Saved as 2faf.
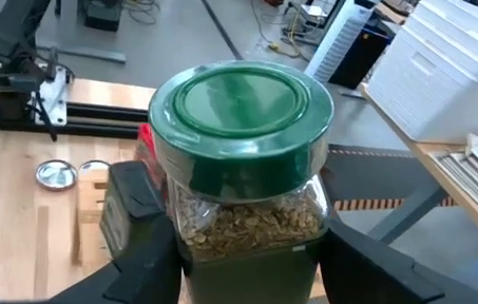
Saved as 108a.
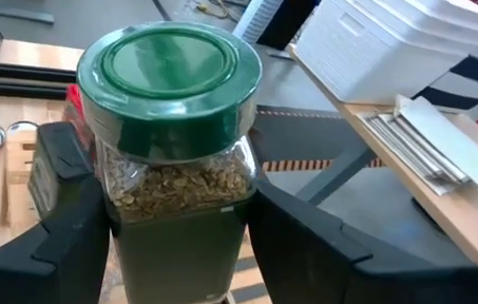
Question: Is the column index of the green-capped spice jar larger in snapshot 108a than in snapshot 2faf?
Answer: no

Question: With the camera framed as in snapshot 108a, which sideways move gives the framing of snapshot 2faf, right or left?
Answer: left

